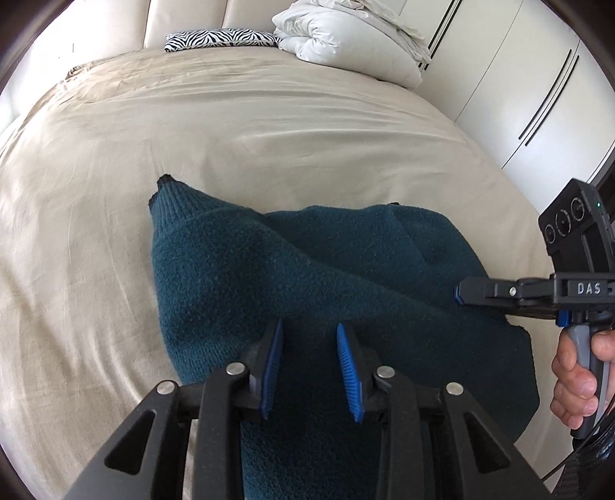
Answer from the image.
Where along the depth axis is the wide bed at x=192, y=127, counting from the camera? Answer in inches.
approx. 8.7in
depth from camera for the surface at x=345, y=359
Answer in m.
approx. 0.093m
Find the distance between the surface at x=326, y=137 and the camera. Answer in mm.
approx. 273mm
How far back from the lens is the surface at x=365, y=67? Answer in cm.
approx. 67.7cm
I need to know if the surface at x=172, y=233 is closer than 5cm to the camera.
no
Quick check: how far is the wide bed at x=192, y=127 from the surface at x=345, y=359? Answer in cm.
approx. 28.3cm
